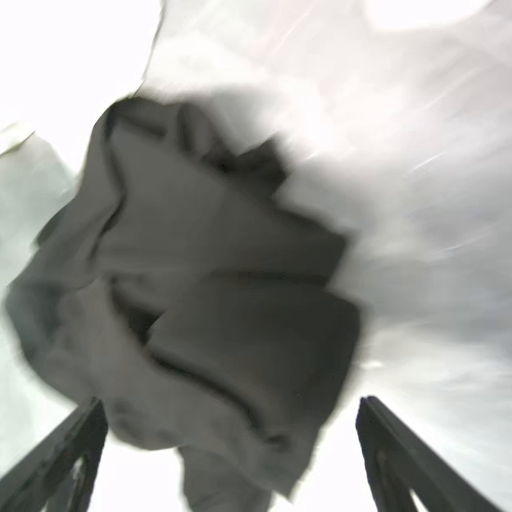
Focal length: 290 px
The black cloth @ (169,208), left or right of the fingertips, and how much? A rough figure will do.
The lateral offset of the black cloth @ (169,208) from the gripper fingertips is 34 mm left.

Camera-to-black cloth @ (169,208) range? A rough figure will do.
The black cloth @ (169,208) appears at a camera distance of 181 mm.

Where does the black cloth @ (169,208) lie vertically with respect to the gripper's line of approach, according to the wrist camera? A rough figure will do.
From the hand camera's perspective, the black cloth @ (169,208) is offset from the gripper centerline by 27 mm up.

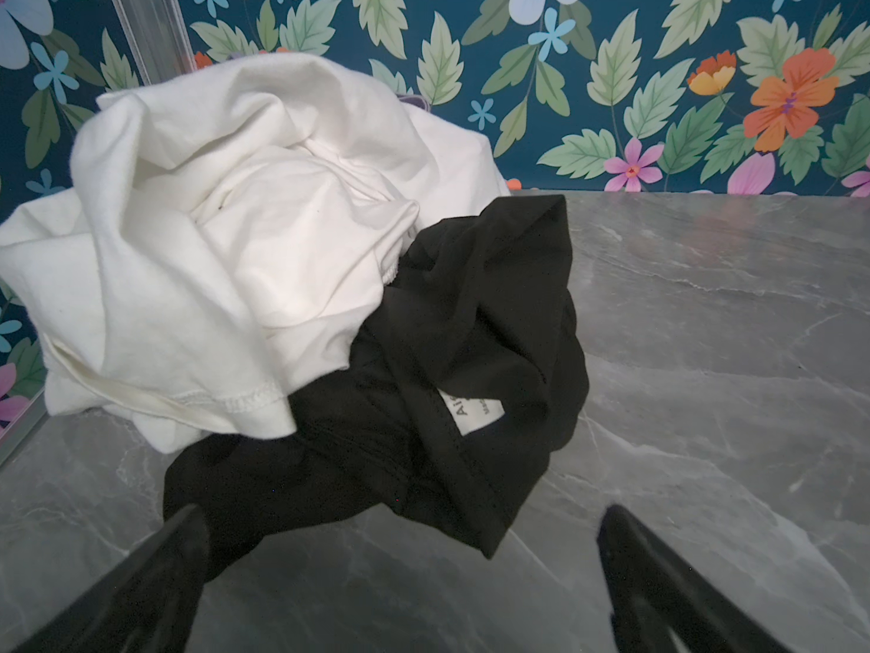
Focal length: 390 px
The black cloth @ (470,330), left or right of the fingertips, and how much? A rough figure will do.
The lateral offset of the black cloth @ (470,330) from the gripper fingertips is 28 mm right.

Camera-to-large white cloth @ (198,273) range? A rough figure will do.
The large white cloth @ (198,273) appears at a camera distance of 148 mm.

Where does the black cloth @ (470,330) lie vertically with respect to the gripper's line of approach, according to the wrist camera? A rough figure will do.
From the hand camera's perspective, the black cloth @ (470,330) is offset from the gripper centerline by 4 mm up.

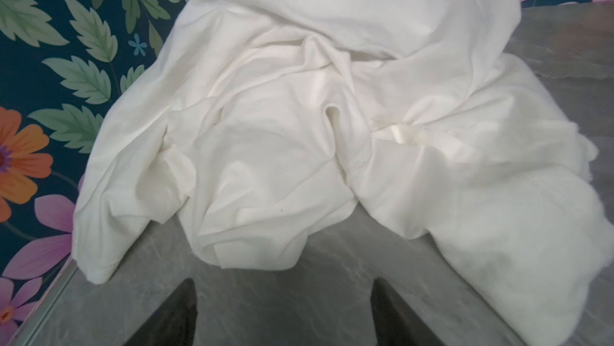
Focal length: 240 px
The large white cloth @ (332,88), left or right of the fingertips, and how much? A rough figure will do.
The lateral offset of the large white cloth from the gripper fingertips is 34 mm right.

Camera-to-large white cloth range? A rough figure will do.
The large white cloth appears at a camera distance of 171 mm.

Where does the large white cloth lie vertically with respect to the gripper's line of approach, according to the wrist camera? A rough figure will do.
From the hand camera's perspective, the large white cloth is offset from the gripper centerline by 49 mm up.

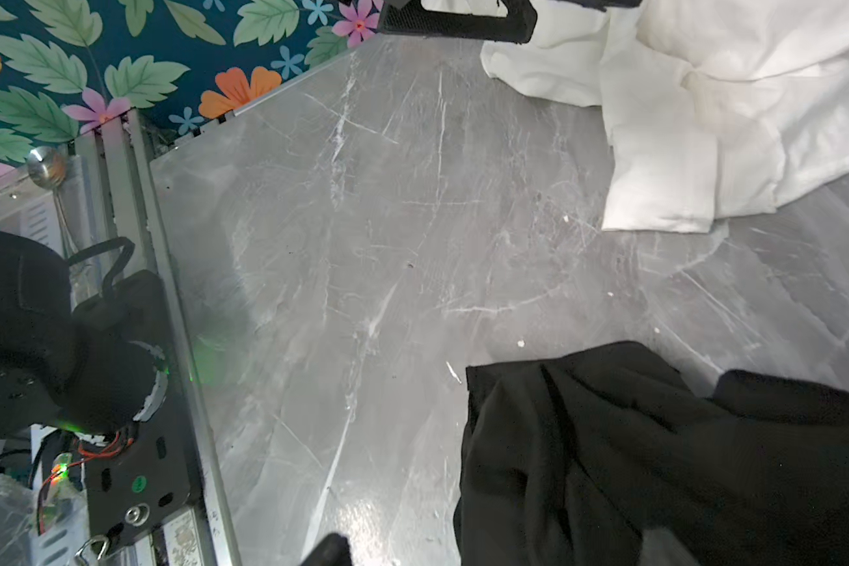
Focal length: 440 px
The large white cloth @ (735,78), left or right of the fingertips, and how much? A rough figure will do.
The lateral offset of the large white cloth @ (735,78) from the gripper fingertips is 183 mm right.

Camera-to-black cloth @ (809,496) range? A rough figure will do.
The black cloth @ (809,496) appears at a camera distance of 178 mm.

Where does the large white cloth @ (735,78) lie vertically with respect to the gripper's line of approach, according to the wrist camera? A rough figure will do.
From the hand camera's perspective, the large white cloth @ (735,78) is offset from the gripper centerline by 81 mm up.

